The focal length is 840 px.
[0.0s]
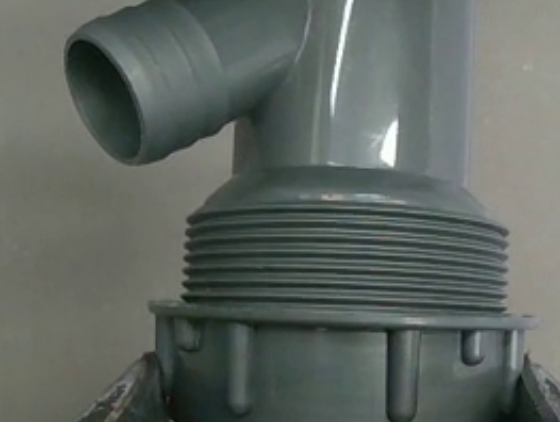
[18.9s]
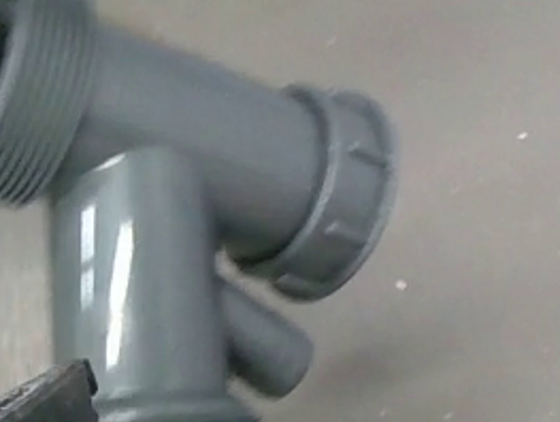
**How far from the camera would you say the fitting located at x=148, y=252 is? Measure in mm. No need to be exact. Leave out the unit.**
201

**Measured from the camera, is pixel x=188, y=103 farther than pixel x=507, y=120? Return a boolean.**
false

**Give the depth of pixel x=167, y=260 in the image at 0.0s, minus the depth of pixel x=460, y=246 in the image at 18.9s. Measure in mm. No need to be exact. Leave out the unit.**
-90

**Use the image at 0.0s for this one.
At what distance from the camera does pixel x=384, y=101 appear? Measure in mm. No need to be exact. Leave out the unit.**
133

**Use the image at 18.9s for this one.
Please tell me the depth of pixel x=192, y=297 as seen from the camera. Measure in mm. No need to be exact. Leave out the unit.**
203

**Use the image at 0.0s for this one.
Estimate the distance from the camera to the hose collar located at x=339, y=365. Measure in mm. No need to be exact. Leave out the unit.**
120

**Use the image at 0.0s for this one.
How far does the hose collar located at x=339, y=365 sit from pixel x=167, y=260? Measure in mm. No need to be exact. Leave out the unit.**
182

